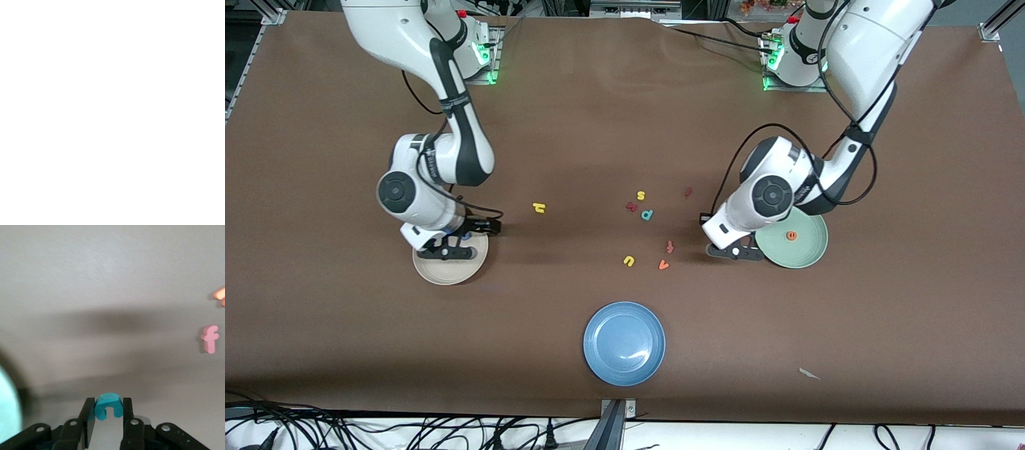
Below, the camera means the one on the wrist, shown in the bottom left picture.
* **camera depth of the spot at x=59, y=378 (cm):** 21.6
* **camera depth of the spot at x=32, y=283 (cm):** 19.0
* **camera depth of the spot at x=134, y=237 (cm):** 18.1
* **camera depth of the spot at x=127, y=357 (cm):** 21.2
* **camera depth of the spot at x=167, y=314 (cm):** 20.1
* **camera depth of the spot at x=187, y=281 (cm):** 19.3
